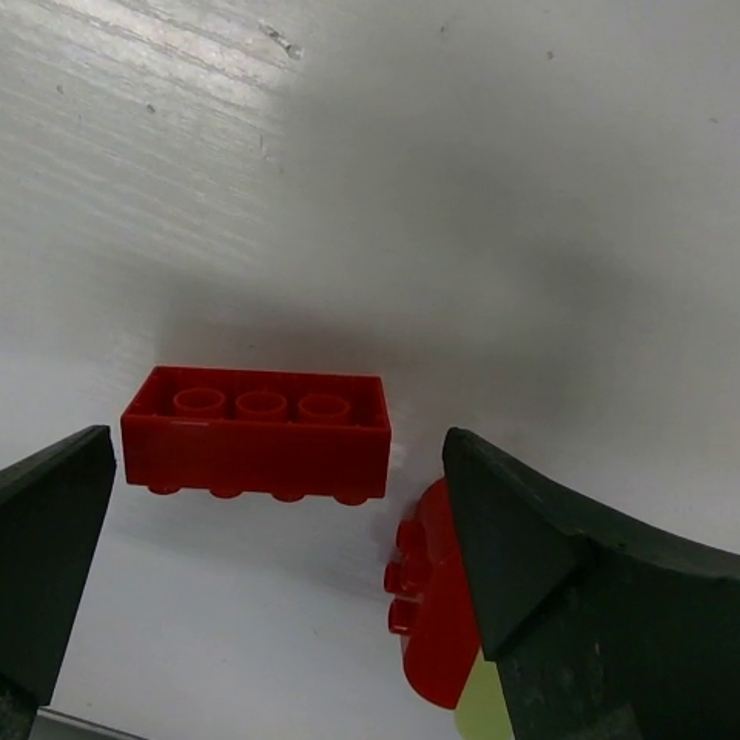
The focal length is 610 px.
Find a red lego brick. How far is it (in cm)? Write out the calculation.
Location: (230, 432)
Opposite edges: (121, 428), (389, 442)
Apparent size = √((389 - 121)² + (442 - 428)²) = 268 px
True size ≈ 6.3 cm
Distance from the camera = focal length × true size / apparent size = 610 × 6.3 / 268 = 14.3 cm
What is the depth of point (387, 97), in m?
0.141
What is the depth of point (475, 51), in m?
0.136
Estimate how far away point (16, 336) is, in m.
0.167
